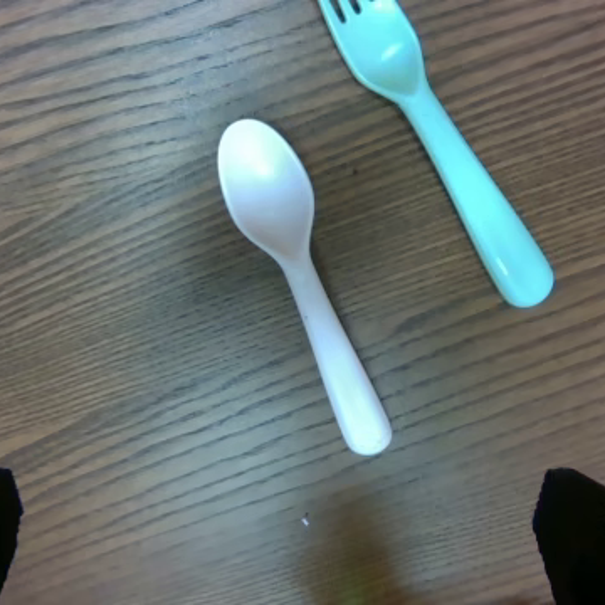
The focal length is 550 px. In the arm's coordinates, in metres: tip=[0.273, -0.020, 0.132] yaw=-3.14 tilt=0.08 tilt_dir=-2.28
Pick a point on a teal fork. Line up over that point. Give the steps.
Teal fork: at (384, 49)
Where the gripper would land: (252, 262)
Gap right in the picture ~ 0.046 m
Gap up in the picture ~ 0.081 m
Picture right, in the arm's axes = (cos(yaw), sin(yaw)) = (cos(-3.14), sin(-3.14)) = (-1.000, -0.002)
Picture up, in the arm's axes = (-sin(yaw), cos(yaw)) = (0.002, -1.000)
Move = gap right * picture right + gap up * picture up = 0.046 * (-1.000, -0.002) + 0.081 * (0.002, -1.000) = (-0.046, -0.081) m
Goal = tip + move = (0.273, -0.020) + (-0.046, -0.081) = (0.227, -0.101) m
Distance to move = sqrt((-0.046)**2 + (-0.081)**2) = 0.093 m
Lined up before moving (within 0.02 m)? 0.093 >= 0.02, so no
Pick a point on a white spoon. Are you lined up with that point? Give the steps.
White spoon: at (268, 194)
Where the gripper would land: (252, 262)
Gap right in the picture ~ 0.006 m
Gap up in the picture ~ 0.031 m
Picture right, in the arm's axes = (cos(yaw), sin(yaw)) = (cos(-3.14), sin(-3.14)) = (-1.000, -0.002)
Picture up, in the arm's axes = (-sin(yaw), cos(yaw)) = (0.002, -1.000)
Move = gap right * picture right + gap up * picture up = 0.006 * (-1.000, -0.002) + 0.031 * (0.002, -1.000) = (-0.006, -0.031) m
Goal = tip + move = (0.273, -0.020) + (-0.006, -0.031) = (0.267, -0.051) m
Distance to move = sqrt((-0.006)**2 + (-0.031)**2) = 0.032 m
Lined up (within 0.02 m)? 0.032 >= 0.02, so no
